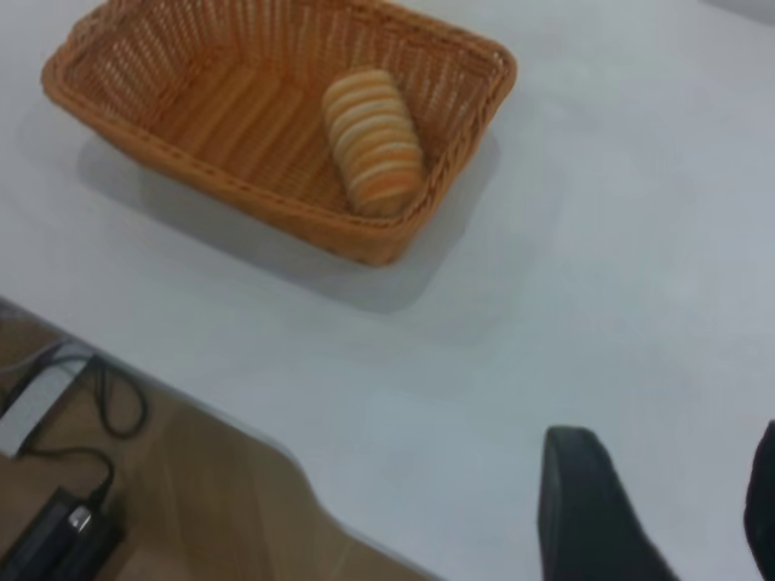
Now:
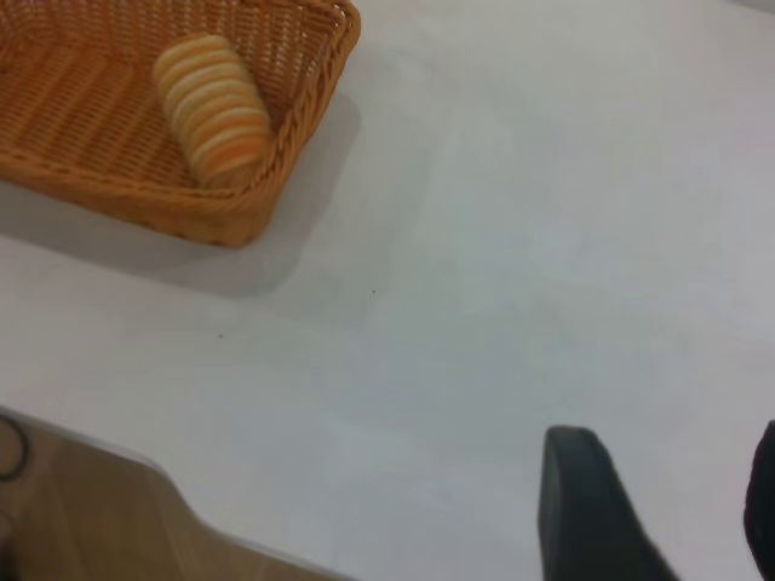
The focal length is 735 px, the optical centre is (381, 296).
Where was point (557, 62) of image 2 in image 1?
[702, 116]
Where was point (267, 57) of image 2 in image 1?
[424, 93]
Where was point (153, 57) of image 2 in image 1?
[322, 84]
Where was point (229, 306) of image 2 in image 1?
[366, 319]
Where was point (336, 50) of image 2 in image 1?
[491, 96]
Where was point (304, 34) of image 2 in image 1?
[461, 76]
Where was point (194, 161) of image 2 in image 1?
[352, 187]
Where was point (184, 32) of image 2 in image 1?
[353, 63]
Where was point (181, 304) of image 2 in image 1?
[324, 311]
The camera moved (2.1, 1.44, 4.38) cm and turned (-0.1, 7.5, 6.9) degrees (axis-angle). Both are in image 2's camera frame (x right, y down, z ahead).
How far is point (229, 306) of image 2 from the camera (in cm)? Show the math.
Same point in image 1: (366, 319)
Lens distortion: small
With the camera's turn undone = (366, 319) rotated by (0.1, -7.5, -6.9) degrees = (272, 325)
Parallax in x = 272 - 229 = 43 px
Pixels from centre = 272 - 381 = -109 px
Depth = (focal length · move right - pixels from centre · move ahead) / parallax = (735 · 2.1 - (-109) · 4.38) / 43 = (1543.5 - (-477.42)) / 43 = 2020.92 / 43 = 47.0 cm
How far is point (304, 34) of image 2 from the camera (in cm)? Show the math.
Same point in image 1: (461, 76)
Lens distortion: small
With the camera's turn undone = (461, 76) rotated by (0.1, -7.5, -6.9) degrees = (338, 73)
Parallax in y = 73 - 34 = 39 px
Pixels from centre = 73 - 296 = -223 px
Depth = (focal length · move down - pixels from centre · move ahead) / parallax = (735 · 1.44 - (-223) · 4.38) / 39 = (1058.4 - (-976.74)) / 39 = 2035.14 / 39 = 52.2 cm
